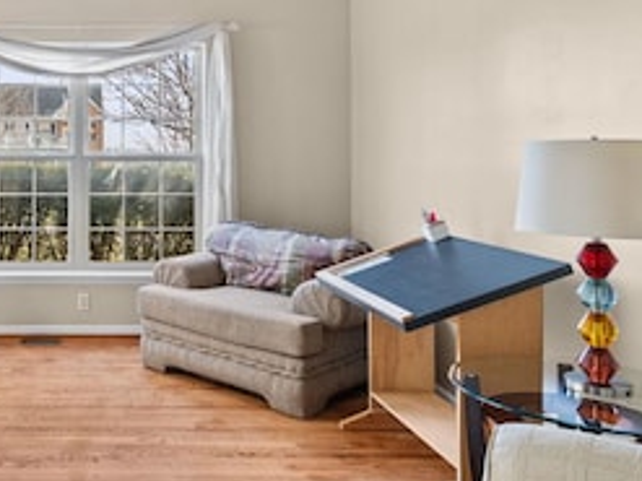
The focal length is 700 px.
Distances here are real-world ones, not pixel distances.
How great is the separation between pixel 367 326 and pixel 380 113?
1414 millimetres

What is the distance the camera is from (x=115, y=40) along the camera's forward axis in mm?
4330

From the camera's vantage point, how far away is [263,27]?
456 cm

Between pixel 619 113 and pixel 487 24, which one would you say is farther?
pixel 487 24

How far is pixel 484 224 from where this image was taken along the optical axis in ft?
11.3

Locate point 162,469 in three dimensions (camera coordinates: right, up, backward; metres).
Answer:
(-0.65, -0.90, -2.84)

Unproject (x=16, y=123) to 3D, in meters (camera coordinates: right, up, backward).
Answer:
(-2.03, 0.77, -4.33)

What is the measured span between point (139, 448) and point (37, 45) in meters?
2.59

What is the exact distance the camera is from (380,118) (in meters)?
4.37

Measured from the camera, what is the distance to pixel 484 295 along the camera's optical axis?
2658mm

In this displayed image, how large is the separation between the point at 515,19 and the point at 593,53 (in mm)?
468

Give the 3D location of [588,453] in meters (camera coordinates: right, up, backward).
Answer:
(0.55, -0.45, -1.84)

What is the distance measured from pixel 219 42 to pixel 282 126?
69 cm

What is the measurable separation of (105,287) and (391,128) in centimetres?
208

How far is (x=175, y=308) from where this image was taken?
384cm

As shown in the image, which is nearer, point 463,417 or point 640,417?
point 640,417

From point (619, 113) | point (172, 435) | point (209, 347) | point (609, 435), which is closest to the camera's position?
point (609, 435)

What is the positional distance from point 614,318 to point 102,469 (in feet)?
6.33

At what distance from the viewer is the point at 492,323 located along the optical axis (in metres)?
2.81

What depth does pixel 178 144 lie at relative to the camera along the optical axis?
4.66m

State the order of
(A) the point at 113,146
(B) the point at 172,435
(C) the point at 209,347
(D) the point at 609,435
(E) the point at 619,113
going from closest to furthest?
(D) the point at 609,435
(E) the point at 619,113
(B) the point at 172,435
(C) the point at 209,347
(A) the point at 113,146

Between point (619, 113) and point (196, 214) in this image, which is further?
point (196, 214)

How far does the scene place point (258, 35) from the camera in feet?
14.9
